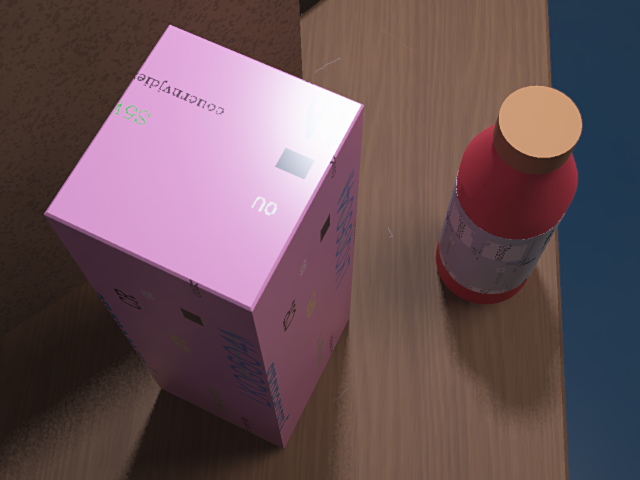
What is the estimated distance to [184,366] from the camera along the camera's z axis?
359mm

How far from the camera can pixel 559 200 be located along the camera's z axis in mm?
362

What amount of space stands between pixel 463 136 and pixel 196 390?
197 millimetres

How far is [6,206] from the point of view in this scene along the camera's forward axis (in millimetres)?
365

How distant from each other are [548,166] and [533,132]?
1.4cm

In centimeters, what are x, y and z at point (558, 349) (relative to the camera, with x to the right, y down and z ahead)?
(11.3, 5.2, 44.3)

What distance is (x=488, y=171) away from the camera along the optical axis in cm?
35.8

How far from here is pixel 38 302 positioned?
44.4cm

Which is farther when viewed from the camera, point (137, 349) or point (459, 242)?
point (459, 242)

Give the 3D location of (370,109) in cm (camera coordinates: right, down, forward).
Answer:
(2.7, -6.9, 49.6)

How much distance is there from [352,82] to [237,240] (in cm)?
26.7

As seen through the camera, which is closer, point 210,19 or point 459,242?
point 210,19

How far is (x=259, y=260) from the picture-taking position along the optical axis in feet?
0.821

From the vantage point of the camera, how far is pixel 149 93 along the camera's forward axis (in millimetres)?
271

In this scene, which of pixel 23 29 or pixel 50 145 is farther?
pixel 50 145

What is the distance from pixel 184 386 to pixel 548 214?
6.64 inches

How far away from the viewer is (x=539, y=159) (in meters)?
0.333
